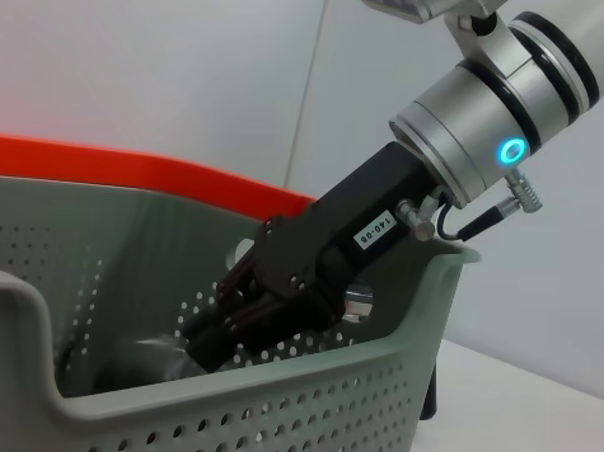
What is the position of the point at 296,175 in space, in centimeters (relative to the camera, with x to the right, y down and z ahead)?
(-0.5, -4.7, 71.8)

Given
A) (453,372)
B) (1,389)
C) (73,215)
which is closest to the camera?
(1,389)

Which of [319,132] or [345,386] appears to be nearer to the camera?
[345,386]

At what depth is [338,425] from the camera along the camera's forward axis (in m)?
0.317

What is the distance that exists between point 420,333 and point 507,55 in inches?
5.70

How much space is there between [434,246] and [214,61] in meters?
0.259

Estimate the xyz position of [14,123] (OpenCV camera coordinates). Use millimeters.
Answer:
(-171, -61, 466)

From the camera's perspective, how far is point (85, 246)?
50.2 centimetres

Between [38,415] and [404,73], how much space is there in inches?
27.45

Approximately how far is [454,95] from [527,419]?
1.507ft

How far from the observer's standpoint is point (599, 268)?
0.891m

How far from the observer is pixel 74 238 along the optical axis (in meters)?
0.494

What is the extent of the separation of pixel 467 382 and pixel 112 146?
1.546 ft

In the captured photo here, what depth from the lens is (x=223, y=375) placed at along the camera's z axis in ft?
0.813

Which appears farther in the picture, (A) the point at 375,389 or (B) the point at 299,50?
(B) the point at 299,50

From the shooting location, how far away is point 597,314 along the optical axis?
888 millimetres

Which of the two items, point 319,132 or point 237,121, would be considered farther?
point 319,132

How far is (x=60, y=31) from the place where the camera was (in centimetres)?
47.4

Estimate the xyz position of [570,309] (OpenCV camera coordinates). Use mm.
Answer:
(312, 97, 906)

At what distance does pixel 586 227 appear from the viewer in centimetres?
90.1

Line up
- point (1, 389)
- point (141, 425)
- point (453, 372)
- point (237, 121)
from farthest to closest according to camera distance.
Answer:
point (453, 372) → point (237, 121) → point (141, 425) → point (1, 389)

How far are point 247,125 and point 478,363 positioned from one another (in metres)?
0.433

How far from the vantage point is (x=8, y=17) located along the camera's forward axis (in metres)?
0.445
